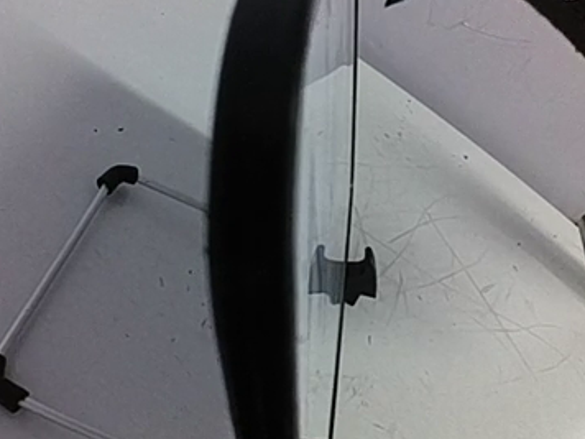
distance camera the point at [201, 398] 24.8 cm
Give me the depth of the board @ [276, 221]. 4.4 cm
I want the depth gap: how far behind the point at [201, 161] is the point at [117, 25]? 7.3 cm
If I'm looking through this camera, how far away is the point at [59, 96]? 34.2 cm
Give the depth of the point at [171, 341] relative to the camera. 26.1 cm
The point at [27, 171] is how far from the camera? 28.4 cm
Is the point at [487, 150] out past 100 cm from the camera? no
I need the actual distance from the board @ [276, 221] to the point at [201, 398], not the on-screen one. 22.3 cm
